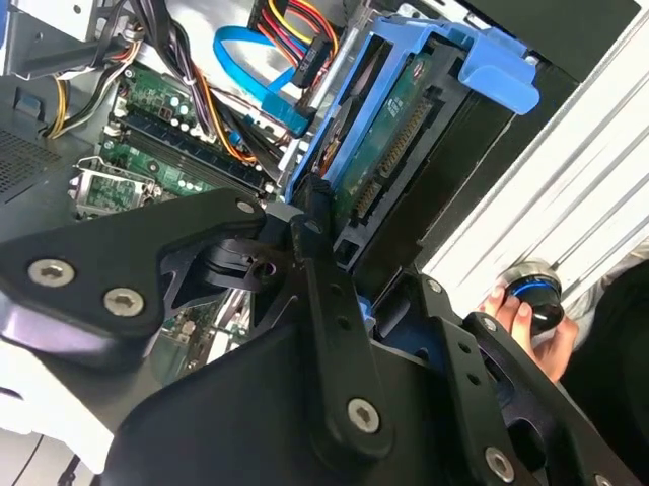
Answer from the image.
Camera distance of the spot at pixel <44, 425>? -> 6.5 cm
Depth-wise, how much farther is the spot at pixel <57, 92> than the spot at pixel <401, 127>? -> 24.9 cm
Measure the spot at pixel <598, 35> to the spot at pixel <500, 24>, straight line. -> 4.5 cm
